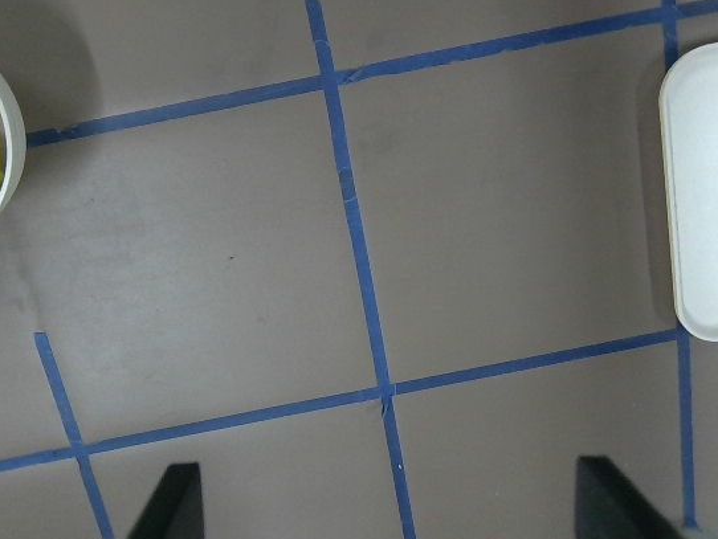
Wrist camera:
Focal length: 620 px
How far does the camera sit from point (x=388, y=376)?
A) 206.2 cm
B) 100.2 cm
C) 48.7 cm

C

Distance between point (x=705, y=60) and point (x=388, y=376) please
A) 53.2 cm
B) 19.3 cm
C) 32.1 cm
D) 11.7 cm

C

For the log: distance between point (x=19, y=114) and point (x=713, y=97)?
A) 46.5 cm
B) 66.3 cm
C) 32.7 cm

A

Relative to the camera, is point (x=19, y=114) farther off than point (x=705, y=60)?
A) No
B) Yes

A

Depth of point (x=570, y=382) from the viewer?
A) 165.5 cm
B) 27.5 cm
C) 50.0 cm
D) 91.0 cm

C

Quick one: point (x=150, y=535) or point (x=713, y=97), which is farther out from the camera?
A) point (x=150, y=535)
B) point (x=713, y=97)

B

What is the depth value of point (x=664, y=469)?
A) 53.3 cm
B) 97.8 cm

A

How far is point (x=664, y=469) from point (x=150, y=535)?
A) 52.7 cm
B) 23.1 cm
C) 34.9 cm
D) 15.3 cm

A

